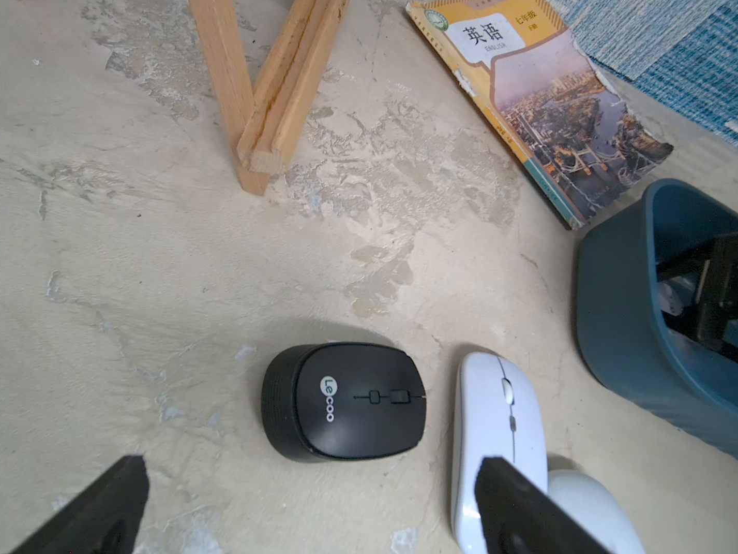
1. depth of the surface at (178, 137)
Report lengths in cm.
Roughly 21.8 centimetres from the viewpoint.
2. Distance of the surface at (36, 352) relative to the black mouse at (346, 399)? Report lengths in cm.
My estimate is 15.7 centimetres.
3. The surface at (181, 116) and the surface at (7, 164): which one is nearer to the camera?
The surface at (7, 164) is in front.
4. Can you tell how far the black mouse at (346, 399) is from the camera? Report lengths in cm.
17.8 centimetres.
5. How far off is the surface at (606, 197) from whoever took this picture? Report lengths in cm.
Approximately 35.0 centimetres.
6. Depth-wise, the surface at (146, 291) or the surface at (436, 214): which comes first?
That would be the surface at (146, 291).
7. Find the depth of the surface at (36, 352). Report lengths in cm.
About 14.9 centimetres.
